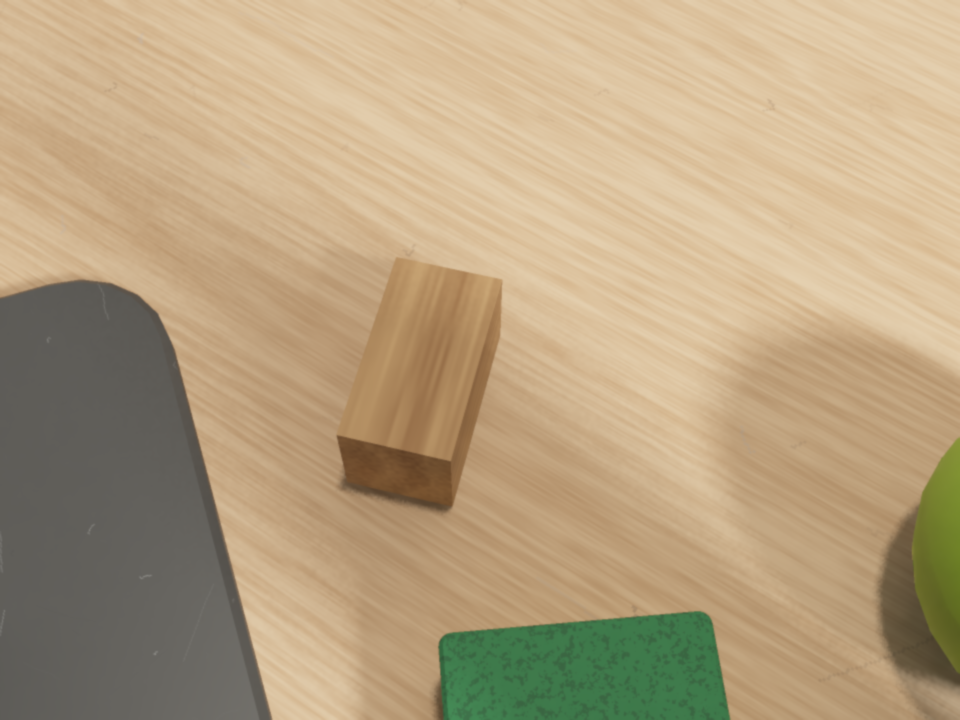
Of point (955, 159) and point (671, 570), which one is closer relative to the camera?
point (671, 570)

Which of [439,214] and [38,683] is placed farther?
[439,214]

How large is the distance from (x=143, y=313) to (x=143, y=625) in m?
0.08

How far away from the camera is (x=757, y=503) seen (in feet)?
0.97

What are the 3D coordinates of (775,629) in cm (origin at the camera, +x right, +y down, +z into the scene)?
(6.7, 6.1, 28.0)

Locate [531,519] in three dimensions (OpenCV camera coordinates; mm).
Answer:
(12, 38, 293)

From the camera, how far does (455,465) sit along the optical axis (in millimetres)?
281

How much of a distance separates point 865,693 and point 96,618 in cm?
17.0

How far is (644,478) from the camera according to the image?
0.30 m

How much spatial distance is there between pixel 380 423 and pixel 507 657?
0.06 metres

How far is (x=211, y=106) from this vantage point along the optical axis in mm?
352

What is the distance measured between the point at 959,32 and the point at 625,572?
0.20 metres

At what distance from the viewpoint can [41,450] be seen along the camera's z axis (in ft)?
0.95

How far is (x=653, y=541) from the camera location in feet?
0.95

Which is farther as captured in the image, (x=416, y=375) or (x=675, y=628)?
(x=416, y=375)

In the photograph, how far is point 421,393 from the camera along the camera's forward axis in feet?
0.91

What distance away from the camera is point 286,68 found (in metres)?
0.36
